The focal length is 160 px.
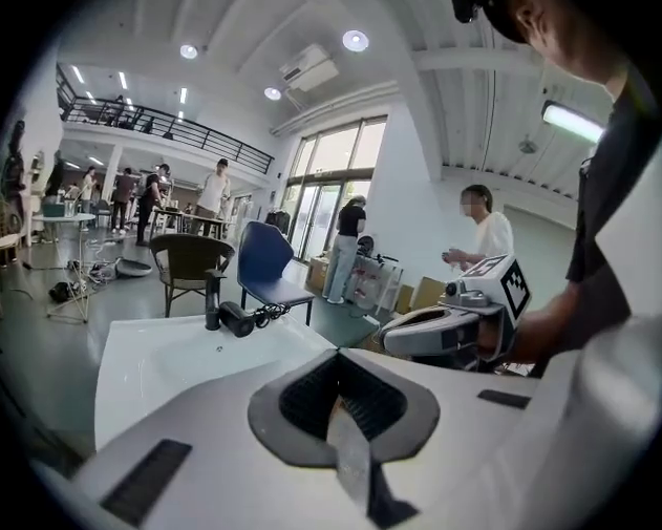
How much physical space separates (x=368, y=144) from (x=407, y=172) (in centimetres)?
162.5

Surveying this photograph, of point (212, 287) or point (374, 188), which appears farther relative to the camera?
point (374, 188)

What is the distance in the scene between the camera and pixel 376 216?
2885 millimetres

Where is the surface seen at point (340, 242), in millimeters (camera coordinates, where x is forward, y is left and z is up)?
(2127, -128, 299)

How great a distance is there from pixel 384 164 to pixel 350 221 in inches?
72.33

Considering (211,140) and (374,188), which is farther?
(211,140)

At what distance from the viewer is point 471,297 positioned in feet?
0.488

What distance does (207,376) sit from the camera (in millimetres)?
261

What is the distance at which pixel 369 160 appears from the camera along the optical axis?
3300mm

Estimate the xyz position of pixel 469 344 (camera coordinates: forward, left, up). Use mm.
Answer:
(130, -153, -88)

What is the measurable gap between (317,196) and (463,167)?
11.480 ft

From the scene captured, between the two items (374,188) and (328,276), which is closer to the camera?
(328,276)

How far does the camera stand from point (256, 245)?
99.5 centimetres

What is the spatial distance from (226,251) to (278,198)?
4.856 metres

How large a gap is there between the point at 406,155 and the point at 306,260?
3.439 m

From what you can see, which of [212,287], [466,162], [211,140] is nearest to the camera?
[212,287]

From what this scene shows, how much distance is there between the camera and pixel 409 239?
2.492 m

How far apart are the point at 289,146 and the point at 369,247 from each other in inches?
201.80

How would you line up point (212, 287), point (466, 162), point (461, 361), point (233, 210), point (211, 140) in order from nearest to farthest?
point (461, 361) → point (212, 287) → point (466, 162) → point (211, 140) → point (233, 210)

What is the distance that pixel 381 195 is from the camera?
2.827 metres

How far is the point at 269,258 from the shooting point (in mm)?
1093

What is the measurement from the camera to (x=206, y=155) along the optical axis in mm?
3753

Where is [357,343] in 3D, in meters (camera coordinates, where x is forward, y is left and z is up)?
(1.474, -0.261, -0.789)
